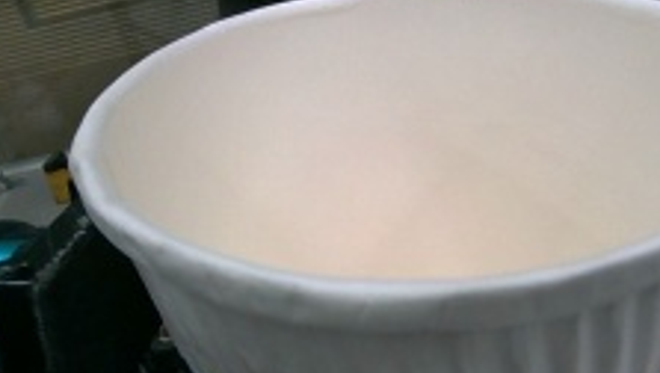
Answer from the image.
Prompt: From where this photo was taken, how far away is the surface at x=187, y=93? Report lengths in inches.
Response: Around 3.5 inches

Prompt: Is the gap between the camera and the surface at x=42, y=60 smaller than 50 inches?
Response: No

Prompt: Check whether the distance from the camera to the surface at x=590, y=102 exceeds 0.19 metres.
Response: No

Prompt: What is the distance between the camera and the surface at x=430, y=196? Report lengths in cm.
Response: Around 10.8 centimetres

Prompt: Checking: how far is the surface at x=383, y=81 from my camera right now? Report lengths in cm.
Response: Around 10.2 centimetres

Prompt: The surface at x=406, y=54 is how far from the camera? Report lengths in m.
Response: Around 0.102 metres

